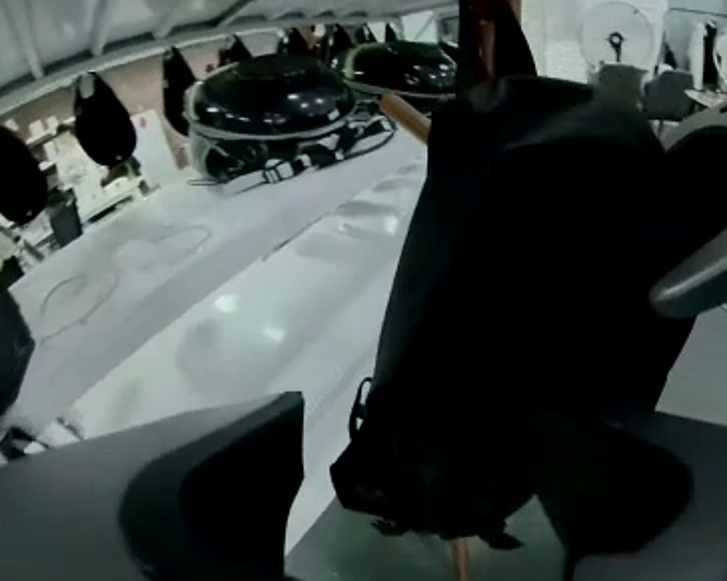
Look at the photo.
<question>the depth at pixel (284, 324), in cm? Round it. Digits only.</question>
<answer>88</answer>
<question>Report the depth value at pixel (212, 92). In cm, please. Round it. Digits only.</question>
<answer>53</answer>
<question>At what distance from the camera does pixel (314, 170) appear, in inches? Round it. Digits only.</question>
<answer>21</answer>
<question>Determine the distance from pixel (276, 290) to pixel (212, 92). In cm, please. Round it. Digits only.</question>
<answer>62</answer>
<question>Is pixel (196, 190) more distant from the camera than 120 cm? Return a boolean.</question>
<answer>False</answer>
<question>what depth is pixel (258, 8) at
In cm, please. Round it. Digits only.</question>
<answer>65</answer>
